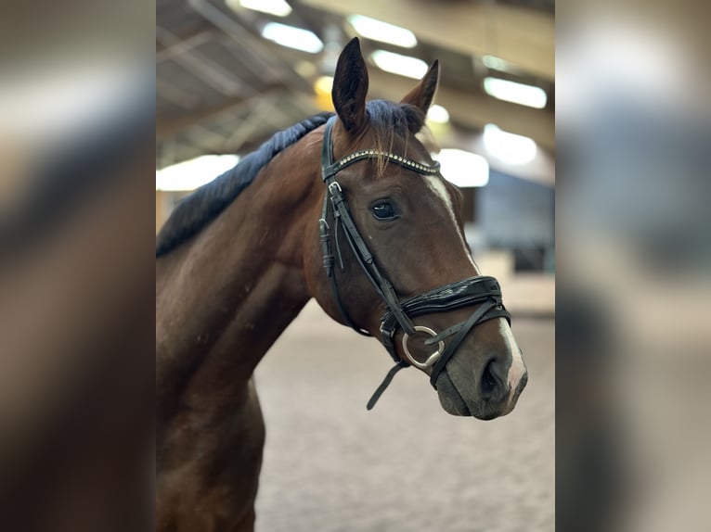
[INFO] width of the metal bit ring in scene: 8 cm
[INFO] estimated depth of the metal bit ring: 171 cm
